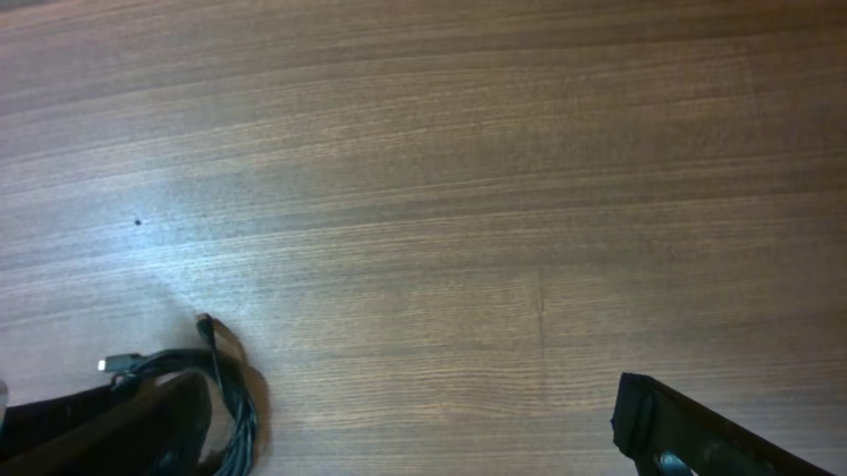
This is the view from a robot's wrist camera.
How far ahead, along the approach direction, is the connector from the gripper fingers? Measure in m. Tell me briefly.
Estimated 0.193 m.
Side offset from my fingertips to the connector? Measure in m. Tell me briefly.
Best guess: 0.238 m to the left.
